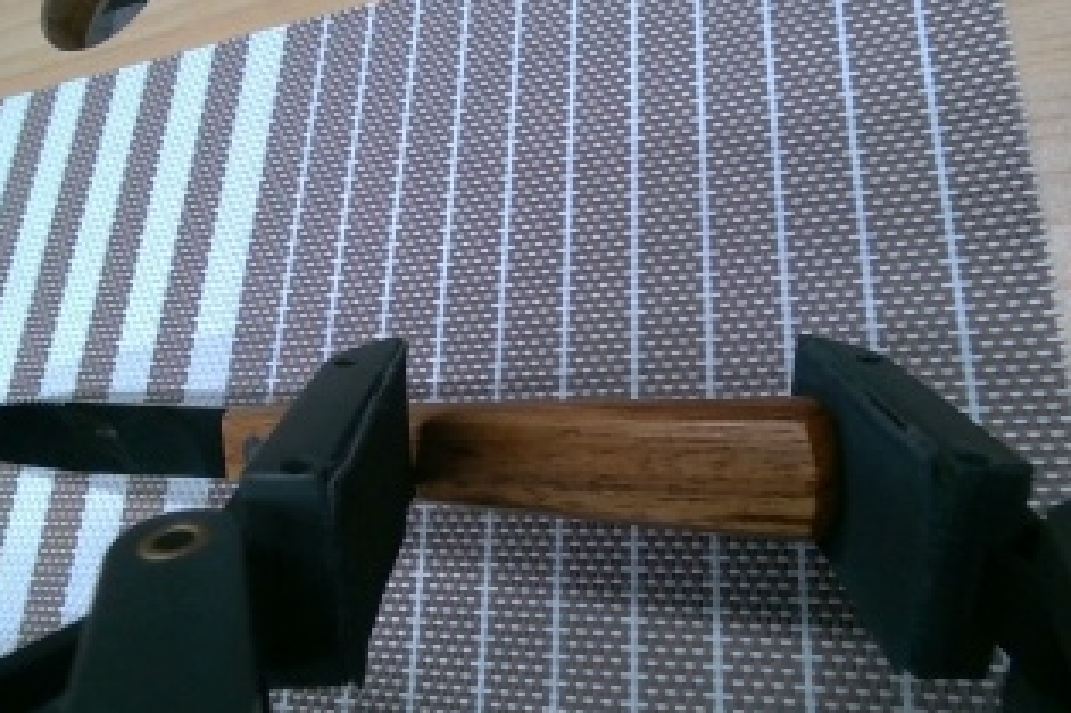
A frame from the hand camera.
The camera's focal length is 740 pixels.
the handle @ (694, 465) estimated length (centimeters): 5.2
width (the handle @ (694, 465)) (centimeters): 1.4
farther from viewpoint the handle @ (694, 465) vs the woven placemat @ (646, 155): woven placemat
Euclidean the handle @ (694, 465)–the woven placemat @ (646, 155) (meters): 0.074
